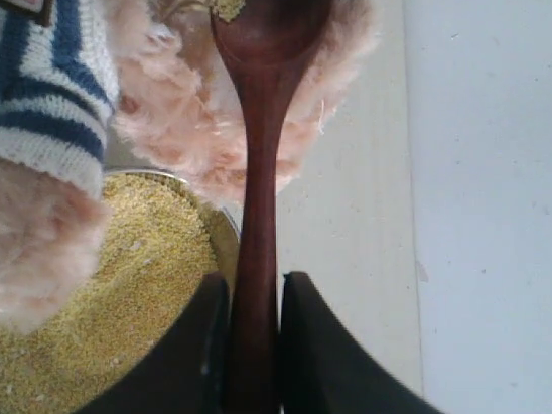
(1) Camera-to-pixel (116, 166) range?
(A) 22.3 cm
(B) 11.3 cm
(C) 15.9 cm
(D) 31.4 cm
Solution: A
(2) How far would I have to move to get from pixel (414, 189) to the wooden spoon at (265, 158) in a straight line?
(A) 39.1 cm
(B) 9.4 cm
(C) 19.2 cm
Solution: A
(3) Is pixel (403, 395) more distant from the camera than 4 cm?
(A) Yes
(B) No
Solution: A
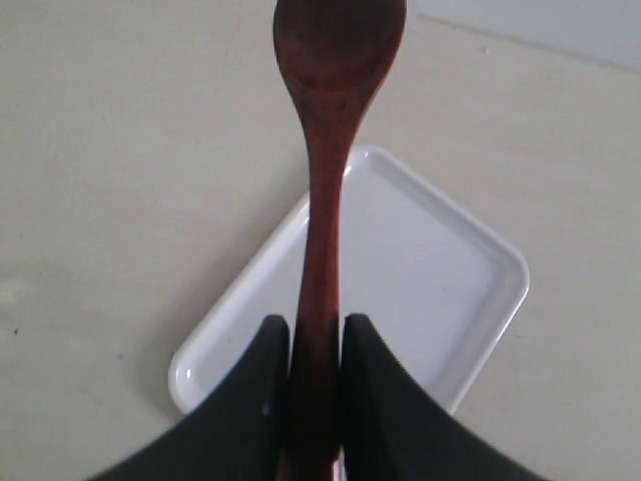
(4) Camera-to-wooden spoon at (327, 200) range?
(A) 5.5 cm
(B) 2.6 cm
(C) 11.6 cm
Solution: C
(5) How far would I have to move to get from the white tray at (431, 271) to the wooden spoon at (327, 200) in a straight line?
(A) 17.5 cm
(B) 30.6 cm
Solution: B
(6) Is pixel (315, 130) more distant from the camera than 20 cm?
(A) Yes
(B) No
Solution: B
